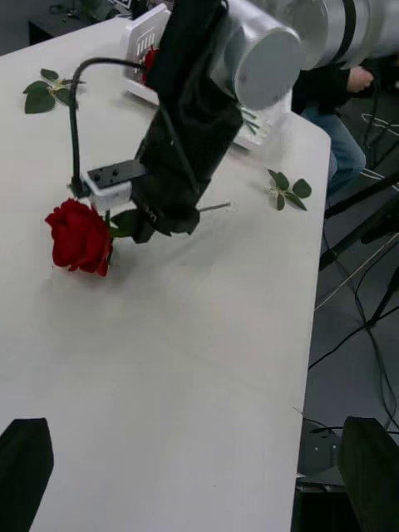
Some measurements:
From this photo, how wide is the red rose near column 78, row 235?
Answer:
Roughly 2.5 inches.
